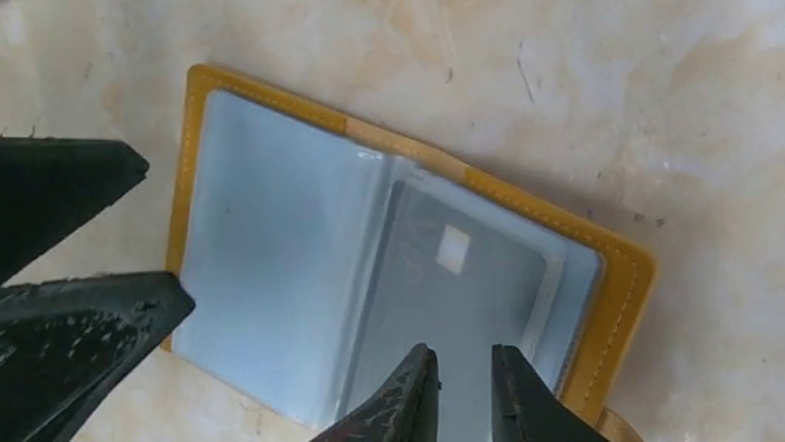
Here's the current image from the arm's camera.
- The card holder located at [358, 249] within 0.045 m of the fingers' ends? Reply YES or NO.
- NO
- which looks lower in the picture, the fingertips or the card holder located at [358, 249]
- the fingertips
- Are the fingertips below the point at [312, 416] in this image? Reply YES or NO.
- NO
